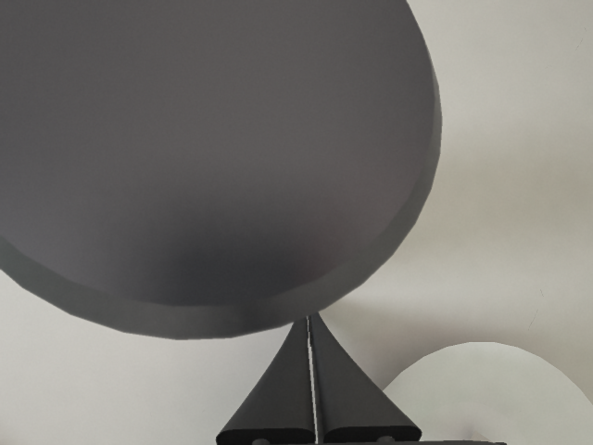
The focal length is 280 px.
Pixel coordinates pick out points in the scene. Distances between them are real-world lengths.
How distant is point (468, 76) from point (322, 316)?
19.0cm

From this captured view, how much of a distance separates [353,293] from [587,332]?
152 millimetres

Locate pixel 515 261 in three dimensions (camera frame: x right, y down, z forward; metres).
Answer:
(0.136, 0.024, 0.176)

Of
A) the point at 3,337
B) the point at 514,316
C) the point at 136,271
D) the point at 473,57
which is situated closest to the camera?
the point at 136,271

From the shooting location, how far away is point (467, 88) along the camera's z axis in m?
0.195

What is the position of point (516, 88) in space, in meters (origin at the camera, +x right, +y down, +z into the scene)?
(0.156, -0.095, 0.202)

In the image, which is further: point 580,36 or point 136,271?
point 580,36

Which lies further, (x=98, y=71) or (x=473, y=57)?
(x=473, y=57)

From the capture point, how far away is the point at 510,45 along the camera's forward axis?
0.209 meters

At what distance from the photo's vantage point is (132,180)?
30 millimetres

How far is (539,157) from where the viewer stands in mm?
194

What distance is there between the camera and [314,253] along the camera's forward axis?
32 millimetres

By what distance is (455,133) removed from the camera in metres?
0.186

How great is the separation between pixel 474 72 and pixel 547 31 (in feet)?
0.266

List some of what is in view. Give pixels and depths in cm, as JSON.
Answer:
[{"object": "can", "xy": [209, 156], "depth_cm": 3.2}]

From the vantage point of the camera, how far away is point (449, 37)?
0.201 meters

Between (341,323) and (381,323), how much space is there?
2.3 cm

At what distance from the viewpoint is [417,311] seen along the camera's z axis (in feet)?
0.524
